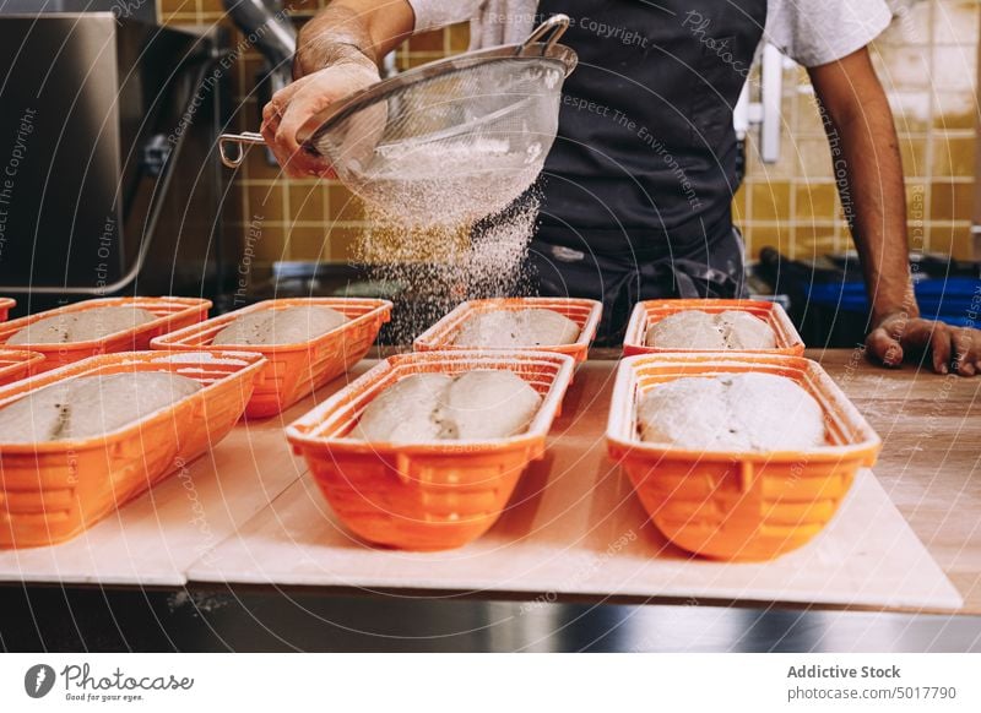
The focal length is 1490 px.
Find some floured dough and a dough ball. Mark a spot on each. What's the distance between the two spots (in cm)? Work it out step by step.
Floured dough: pixel (732, 413), depth ≈ 85.5 cm
Dough ball: pixel (449, 408), depth ≈ 90.7 cm
Difference in the image plane ≈ 16.4 cm
Depth difference = 90.7 − 85.5 = 5.2 cm
Total distance = √(difference in the image plane² + depth difference²) = √(16.4² + 5.2²) = 17.2 cm
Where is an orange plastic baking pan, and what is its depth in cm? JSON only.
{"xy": [428, 469], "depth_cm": 80.4}
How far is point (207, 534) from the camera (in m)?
0.850
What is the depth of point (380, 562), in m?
0.813
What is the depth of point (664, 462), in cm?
78.6
